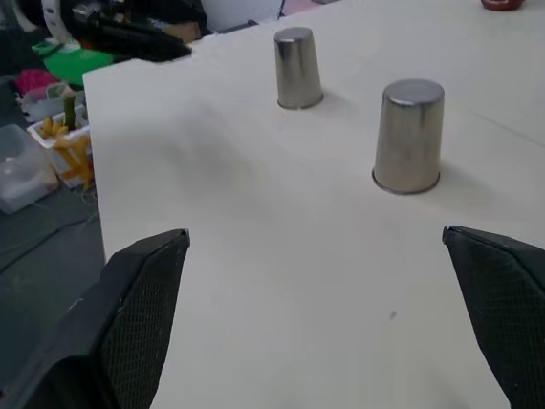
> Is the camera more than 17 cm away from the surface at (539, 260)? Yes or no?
no
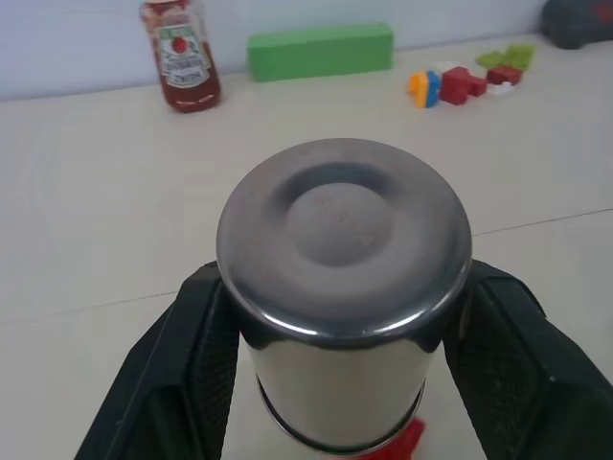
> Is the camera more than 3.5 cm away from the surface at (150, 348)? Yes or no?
yes
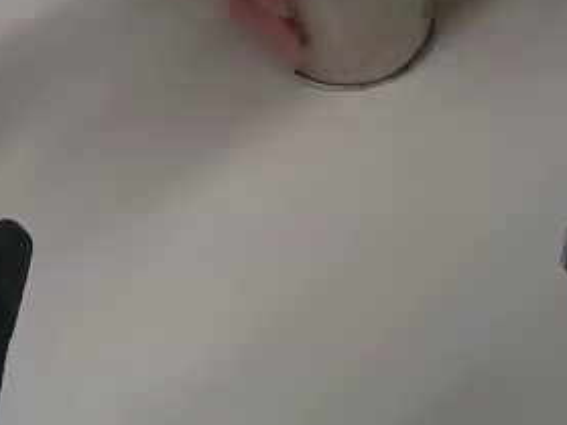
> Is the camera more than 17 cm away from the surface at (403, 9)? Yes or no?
yes
